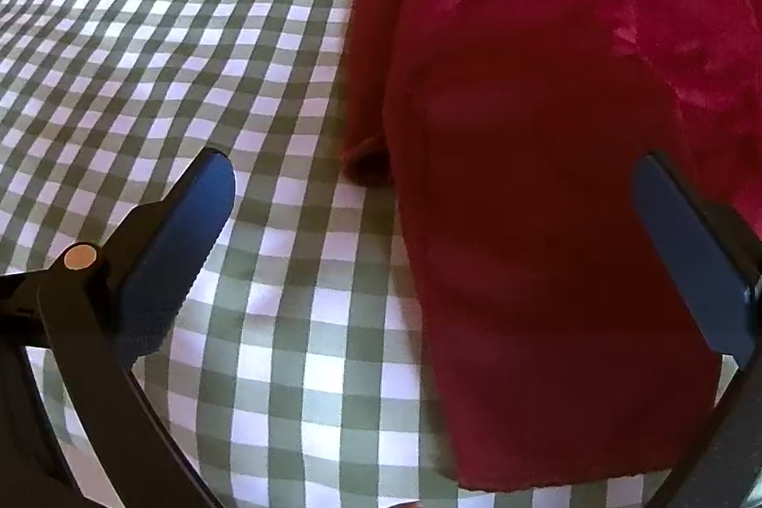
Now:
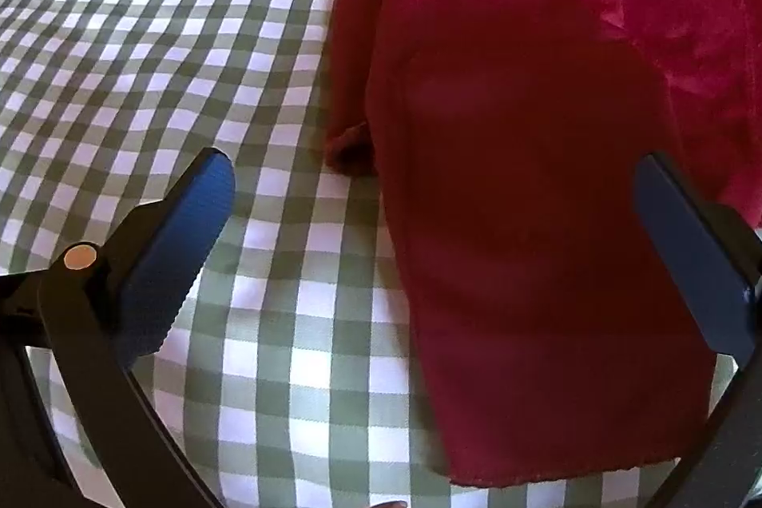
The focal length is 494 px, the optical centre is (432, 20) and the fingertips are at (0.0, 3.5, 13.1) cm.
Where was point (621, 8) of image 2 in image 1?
[633, 23]
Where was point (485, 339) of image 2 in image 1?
[496, 345]
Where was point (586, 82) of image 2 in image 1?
[599, 97]
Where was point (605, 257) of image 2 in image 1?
[615, 266]
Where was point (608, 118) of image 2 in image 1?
[620, 132]
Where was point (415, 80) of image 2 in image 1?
[431, 92]
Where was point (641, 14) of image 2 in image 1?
[653, 29]
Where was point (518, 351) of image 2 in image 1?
[528, 355]
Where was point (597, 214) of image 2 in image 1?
[608, 225]
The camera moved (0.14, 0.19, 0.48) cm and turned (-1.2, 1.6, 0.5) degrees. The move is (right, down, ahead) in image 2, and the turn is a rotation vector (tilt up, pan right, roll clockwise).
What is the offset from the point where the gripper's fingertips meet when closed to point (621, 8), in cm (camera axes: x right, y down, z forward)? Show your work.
In image 1: (633, 23)
Lens distortion: small
Corrected for the turn = (633, 23) rotated by (1.2, -1.6, -0.5) degrees = (617, 11)
Disparity in x = 617 - 621 = -4 px, too small to triangulate
Depth by eye ≈ 24.5 cm
Right of the camera ≈ 9.9 cm
Down from the camera ≈ -0.7 cm
From the fingertips = (right, down, depth) - fingertips = (9.9, -0.7, 24.5) - (0.0, 3.5, 13.1) = (9.9, -4.2, 11.4) cm
If I closed now, would that point be between the fingertips? no
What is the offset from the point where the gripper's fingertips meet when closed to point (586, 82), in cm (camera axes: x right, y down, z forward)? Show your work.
In image 1: (599, 97)
Lens distortion: small
Corrected for the turn = (599, 97) rotated by (1.2, -1.6, -0.5) degrees = (584, 84)
Disparity in x = 584 - 586 = -2 px, too small to triangulate
Depth by eye ≈ 19.8 cm
Right of the camera ≈ 6.4 cm
Down from the camera ≈ 2.6 cm
From the fingertips = (right, down, depth) - fingertips = (6.4, 2.6, 19.8) - (0.0, 3.5, 13.1) = (6.4, -0.9, 6.7) cm
If I closed now, would that point be between the fingertips? no
